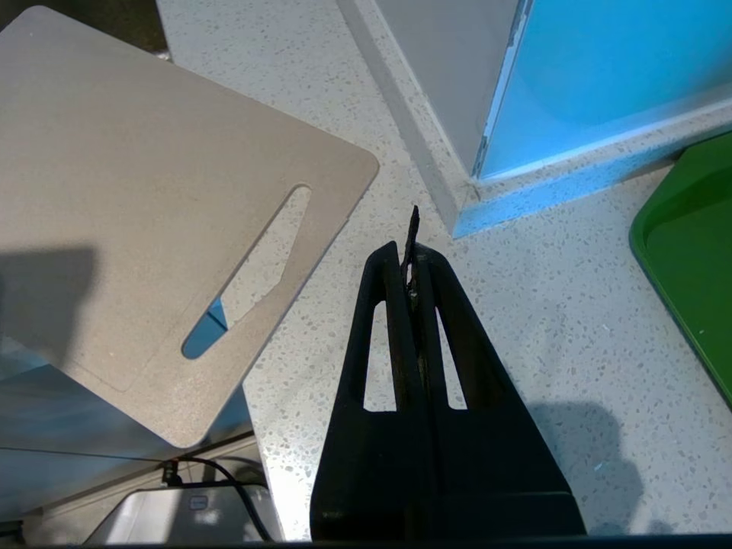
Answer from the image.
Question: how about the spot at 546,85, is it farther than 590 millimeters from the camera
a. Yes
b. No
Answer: b

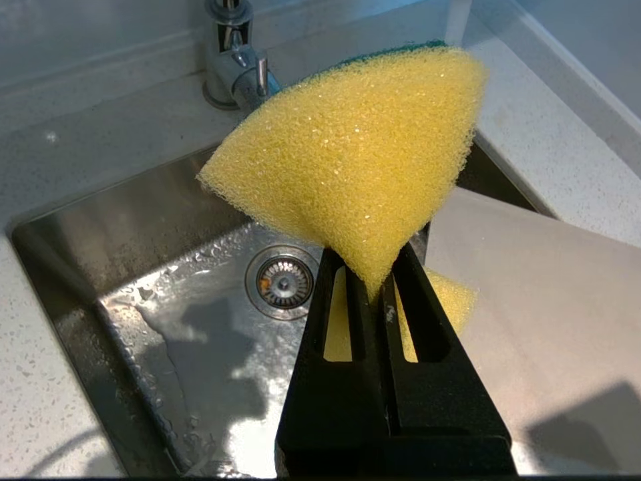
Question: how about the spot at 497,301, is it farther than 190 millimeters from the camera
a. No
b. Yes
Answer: b

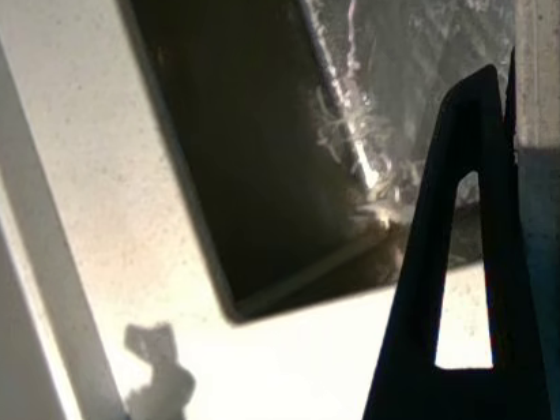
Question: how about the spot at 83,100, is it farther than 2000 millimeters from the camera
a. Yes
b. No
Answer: b

